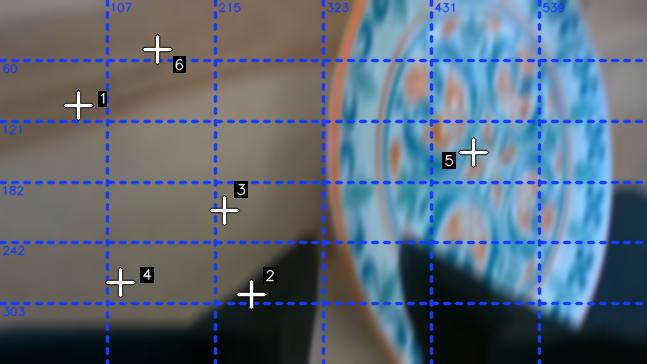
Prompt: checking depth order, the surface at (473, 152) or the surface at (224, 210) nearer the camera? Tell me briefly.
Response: The closer one is the surface at (224, 210).

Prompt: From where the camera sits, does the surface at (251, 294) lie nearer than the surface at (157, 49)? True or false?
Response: true

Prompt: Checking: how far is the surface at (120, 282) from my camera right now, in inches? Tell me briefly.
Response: Around 3.6 inches.

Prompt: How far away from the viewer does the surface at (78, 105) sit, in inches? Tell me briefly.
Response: It's roughly 3.4 inches from the lens.

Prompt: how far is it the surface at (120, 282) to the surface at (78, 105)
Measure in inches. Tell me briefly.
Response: Looks like 1.8 inches.

